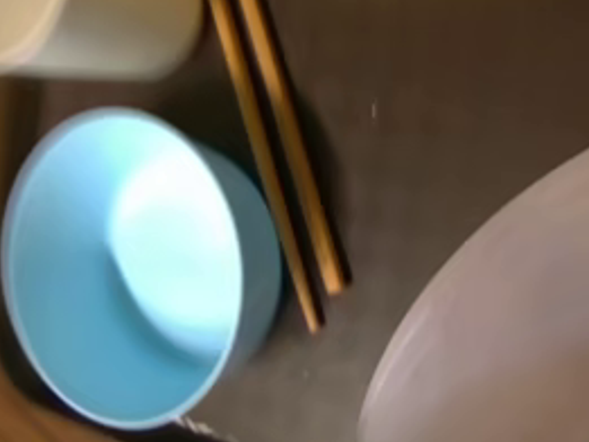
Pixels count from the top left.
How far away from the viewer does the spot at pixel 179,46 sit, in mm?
310mm or so.

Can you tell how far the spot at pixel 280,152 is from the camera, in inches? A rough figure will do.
I'd estimate 12in.

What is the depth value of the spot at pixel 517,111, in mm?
I'd say 246mm.

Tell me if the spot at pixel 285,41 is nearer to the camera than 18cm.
No

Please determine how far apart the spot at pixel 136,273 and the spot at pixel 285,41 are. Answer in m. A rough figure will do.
About 0.12m.

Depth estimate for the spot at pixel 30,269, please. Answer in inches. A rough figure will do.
Maybe 13in.

